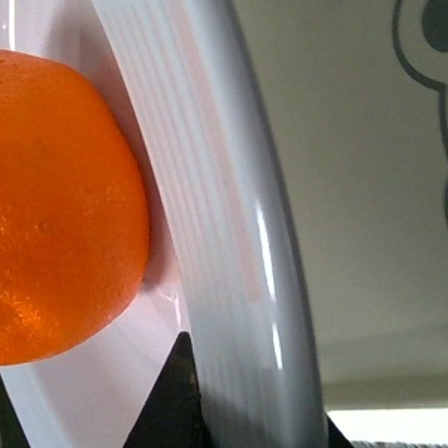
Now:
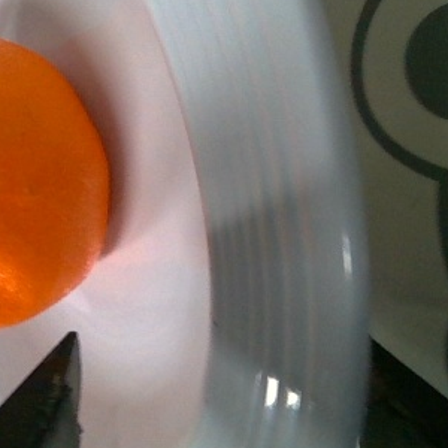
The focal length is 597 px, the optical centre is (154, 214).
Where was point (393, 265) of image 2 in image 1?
[414, 154]
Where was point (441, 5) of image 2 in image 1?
out of view
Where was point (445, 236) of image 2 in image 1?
[443, 130]
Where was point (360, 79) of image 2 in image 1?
[396, 35]
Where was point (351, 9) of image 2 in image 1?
out of view
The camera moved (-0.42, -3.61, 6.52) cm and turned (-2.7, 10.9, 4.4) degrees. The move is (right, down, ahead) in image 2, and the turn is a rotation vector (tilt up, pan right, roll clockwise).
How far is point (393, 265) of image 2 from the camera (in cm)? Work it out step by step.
Same point in image 1: (414, 154)
Lens distortion: small
With the camera's turn undone = (414, 154) rotated by (2.7, -10.9, -4.4) degrees = (283, 115)
Disparity in y = 115 - 265 = -150 px
Pixels from centre = 115 - 214 = -99 px
Depth = (focal length * move down - pixels from centre * move ahead) / disparity = (597 * (-3.61) - (-99) * 6.52) / (-150) = (-2155.17 - (-645.48)) / (-150) = -1509.69 / (-150) = 10.1 cm
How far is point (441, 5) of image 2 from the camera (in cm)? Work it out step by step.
Same point in image 1: out of view, so can't triangulate
Estimated depth: about 8.3 cm
